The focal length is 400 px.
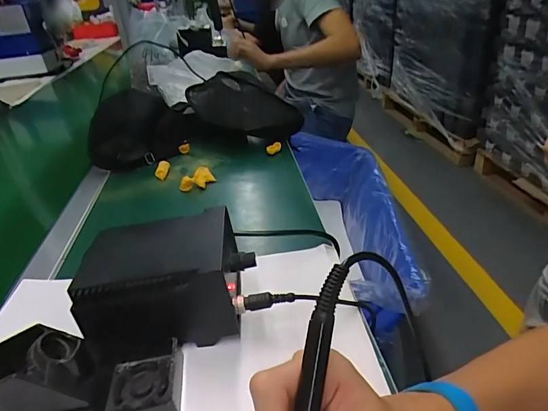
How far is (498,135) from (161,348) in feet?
5.287

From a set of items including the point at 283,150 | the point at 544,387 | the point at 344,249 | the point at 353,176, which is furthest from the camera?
the point at 344,249

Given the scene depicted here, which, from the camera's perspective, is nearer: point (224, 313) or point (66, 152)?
point (224, 313)

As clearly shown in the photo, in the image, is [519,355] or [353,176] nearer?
[519,355]

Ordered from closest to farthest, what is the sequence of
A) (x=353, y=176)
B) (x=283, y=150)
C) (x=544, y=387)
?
1. (x=544, y=387)
2. (x=283, y=150)
3. (x=353, y=176)

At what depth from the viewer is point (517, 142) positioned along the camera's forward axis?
152.7cm

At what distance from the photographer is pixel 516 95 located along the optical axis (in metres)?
1.352

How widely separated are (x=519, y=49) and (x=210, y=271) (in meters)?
1.441

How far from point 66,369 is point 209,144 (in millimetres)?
590

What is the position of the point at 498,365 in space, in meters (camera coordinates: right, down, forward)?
(0.184, 0.131, 0.326)

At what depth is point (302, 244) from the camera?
0.493 m

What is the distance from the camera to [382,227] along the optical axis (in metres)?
1.006

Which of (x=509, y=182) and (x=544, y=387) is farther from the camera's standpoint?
(x=509, y=182)

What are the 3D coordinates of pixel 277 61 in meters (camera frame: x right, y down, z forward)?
(0.008, -0.400, 1.105)

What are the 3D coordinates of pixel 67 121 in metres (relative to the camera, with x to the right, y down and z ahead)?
(-0.827, -0.336, 1.596)

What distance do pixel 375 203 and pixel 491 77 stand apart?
933mm

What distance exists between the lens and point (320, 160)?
113.0cm

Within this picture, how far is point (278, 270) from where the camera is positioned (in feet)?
1.528

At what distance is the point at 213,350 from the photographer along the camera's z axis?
38.0cm

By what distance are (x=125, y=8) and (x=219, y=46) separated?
0.447m

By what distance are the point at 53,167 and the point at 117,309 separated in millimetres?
1556

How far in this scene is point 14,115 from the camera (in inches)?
59.87

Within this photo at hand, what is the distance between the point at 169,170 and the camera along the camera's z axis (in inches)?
27.79
